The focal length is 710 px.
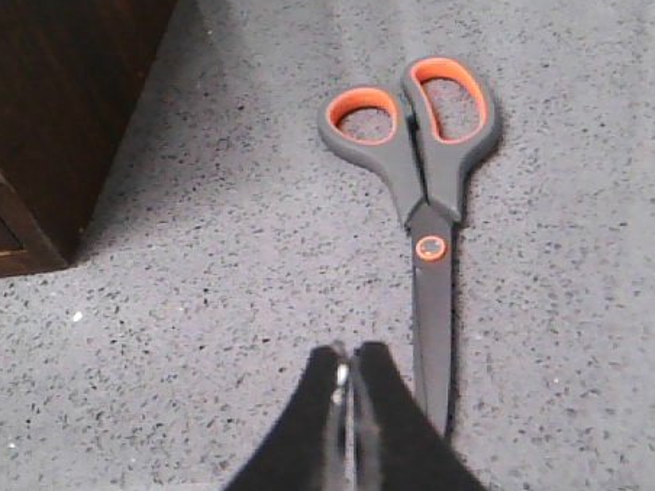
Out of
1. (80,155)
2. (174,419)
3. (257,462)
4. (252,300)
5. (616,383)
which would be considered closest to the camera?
(257,462)

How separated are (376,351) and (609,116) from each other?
8.84 inches

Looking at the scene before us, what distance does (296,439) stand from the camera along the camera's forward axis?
85 millimetres

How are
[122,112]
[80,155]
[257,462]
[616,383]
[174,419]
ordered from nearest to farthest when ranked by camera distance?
1. [257,462]
2. [616,383]
3. [174,419]
4. [80,155]
5. [122,112]

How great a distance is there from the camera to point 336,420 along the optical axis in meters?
0.090

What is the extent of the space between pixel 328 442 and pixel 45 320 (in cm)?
22.7

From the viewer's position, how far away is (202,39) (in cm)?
40.7

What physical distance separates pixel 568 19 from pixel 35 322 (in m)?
0.281

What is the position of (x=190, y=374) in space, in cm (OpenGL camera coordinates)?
(-4.7, -4.5, -25.2)

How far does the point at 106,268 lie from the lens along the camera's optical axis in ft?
0.972

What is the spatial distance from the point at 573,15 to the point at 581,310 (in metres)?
0.182

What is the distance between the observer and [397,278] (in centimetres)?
26.0

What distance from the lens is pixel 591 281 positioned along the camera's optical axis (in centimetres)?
24.1

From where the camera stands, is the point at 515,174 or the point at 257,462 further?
the point at 515,174

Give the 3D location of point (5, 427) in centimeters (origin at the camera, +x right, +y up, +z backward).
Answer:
(-11.1, -6.3, -25.5)

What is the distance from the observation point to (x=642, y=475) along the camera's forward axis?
0.197 metres

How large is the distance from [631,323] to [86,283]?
0.674 ft

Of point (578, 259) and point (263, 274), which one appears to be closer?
point (578, 259)

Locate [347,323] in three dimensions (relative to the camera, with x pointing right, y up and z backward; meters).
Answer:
(0.007, -0.027, -0.252)

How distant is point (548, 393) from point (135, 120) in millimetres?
246

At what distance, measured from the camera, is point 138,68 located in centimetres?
37.9

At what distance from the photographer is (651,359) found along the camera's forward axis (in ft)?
0.715

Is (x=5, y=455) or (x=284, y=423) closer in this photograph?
(x=284, y=423)
